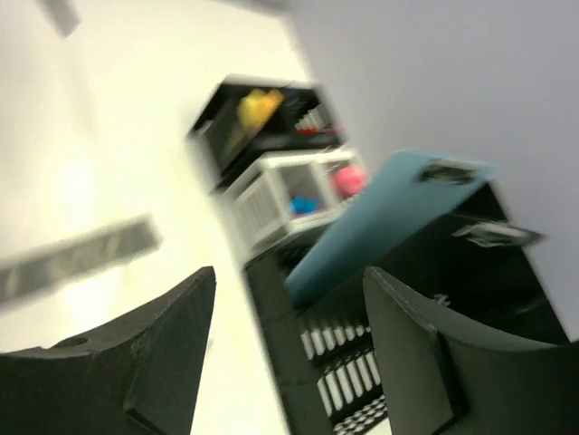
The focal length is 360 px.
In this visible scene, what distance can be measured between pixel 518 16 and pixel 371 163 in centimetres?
32.9

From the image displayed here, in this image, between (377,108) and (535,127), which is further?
(377,108)

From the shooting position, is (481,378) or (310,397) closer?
(481,378)

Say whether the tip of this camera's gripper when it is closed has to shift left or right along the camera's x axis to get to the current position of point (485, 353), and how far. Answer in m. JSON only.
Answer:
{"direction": "right", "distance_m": 0.033}

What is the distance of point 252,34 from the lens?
2.452 feet

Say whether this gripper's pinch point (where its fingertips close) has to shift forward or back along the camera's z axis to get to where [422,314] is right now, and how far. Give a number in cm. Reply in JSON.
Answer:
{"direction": "back", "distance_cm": 5.7}

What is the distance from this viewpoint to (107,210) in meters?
0.439

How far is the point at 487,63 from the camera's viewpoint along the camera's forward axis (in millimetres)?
543

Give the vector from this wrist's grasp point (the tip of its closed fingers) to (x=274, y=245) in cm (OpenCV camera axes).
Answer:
(-2.3, 0.9, 30.9)

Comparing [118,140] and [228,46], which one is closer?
[118,140]

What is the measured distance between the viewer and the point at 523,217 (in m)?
0.536

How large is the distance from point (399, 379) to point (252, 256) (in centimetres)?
42.7

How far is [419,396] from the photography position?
8.6 cm

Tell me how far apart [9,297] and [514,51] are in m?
0.706

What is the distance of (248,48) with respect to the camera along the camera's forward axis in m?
0.722

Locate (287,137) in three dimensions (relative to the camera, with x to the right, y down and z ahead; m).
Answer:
(-0.009, -0.113, 0.487)

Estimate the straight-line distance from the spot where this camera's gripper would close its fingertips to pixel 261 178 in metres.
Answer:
0.326

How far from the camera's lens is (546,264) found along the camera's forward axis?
520 mm

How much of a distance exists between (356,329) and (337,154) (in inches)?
11.38

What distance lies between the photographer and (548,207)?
0.510m

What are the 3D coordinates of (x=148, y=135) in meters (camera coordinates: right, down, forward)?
(-0.211, -0.122, 0.514)

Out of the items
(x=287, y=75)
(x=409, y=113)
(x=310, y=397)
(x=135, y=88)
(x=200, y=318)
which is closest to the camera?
(x=200, y=318)

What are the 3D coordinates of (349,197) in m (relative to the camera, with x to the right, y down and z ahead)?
(0.080, -0.033, 0.514)

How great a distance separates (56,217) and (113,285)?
0.101m

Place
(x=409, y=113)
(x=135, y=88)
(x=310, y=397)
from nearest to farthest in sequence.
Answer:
(x=310, y=397) < (x=135, y=88) < (x=409, y=113)

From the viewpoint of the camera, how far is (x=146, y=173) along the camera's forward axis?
490mm

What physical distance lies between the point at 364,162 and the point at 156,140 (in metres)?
0.415
